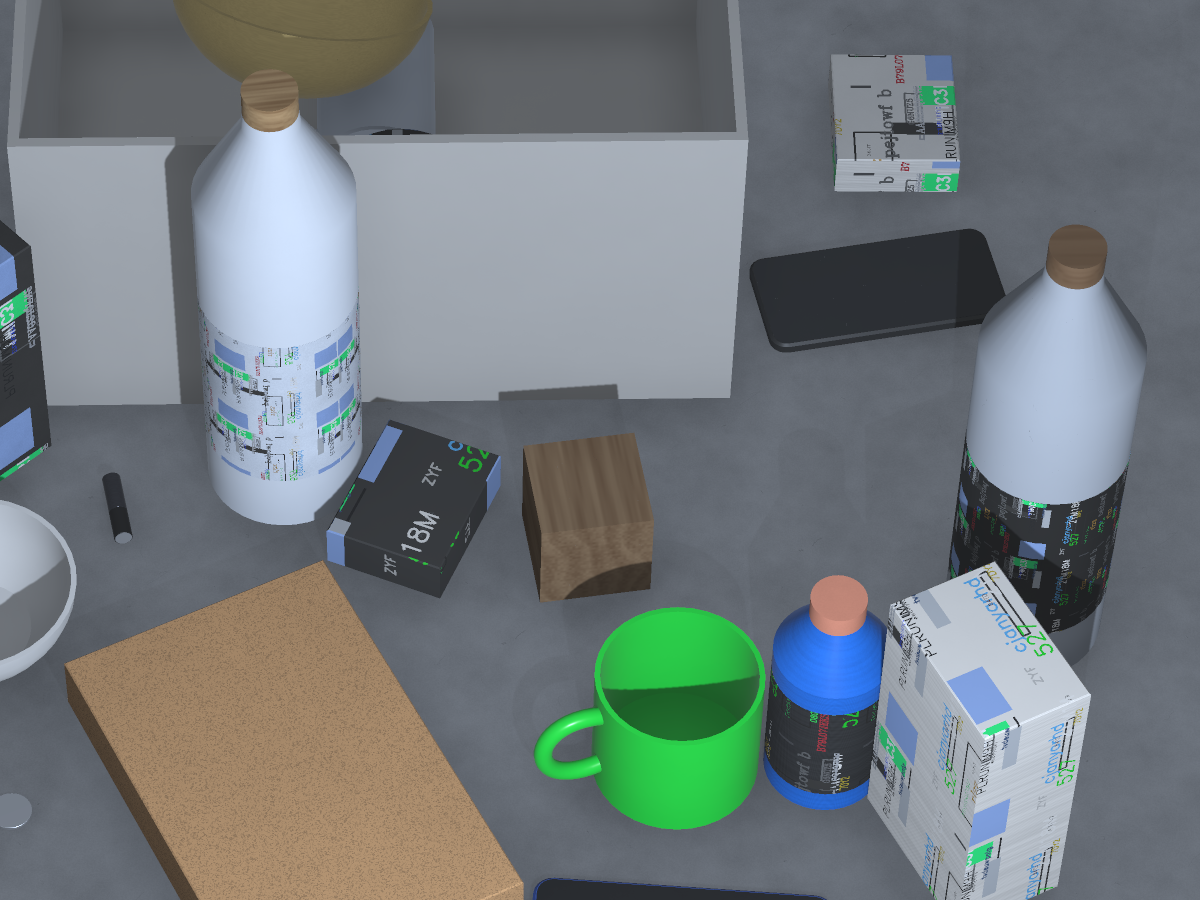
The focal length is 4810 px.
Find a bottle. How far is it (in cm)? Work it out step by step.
Position in the image: (278, 311)
Edge pixels: (197, 299), (358, 295)
Span in pixels = √((358 - 197)² + (299 - 295)²) = 161 px
True span ≈ 8.7 cm
Distance from the camera = focal length × true span / span in pixels = 4810 × 8.7 / 161 = 259.9 cm
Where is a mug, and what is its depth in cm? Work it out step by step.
Position in the image: (669, 719)
Edge pixels: (620, 811), (719, 616)
Span in pixels = √((719 - 620)² + (811 - 616)²) = 219 px
True span ≈ 11.8 cm
Distance from the camera = focal length × true span / span in pixels = 4810 × 11.8 / 219 = 259.2 cm
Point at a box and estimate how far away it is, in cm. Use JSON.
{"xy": [976, 740], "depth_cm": 242.7}
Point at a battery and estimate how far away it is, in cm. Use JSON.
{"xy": [117, 508], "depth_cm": 270.4}
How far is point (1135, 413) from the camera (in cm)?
252.1
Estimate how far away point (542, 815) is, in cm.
259.3
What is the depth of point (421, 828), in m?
2.542
